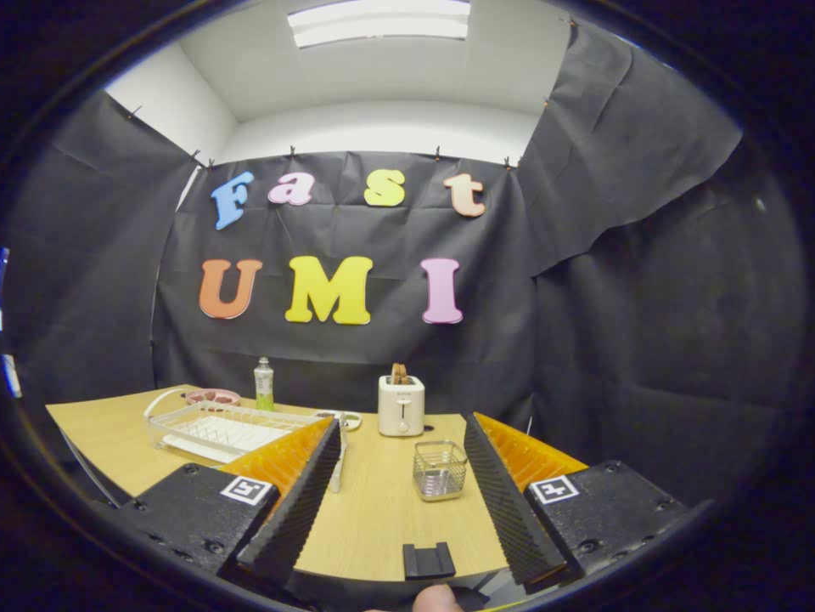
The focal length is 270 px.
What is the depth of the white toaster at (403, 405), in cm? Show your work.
Real size ~ 12.2 cm
Opposite edges: (378, 405), (424, 405)
Size in the image = 424 - 378 = 46 px
Depth = focal length * real size / size in the image = 270 * 12.2 / 46 = 71.6 cm
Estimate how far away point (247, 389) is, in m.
0.95
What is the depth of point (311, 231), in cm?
111.0
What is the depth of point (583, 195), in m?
0.69
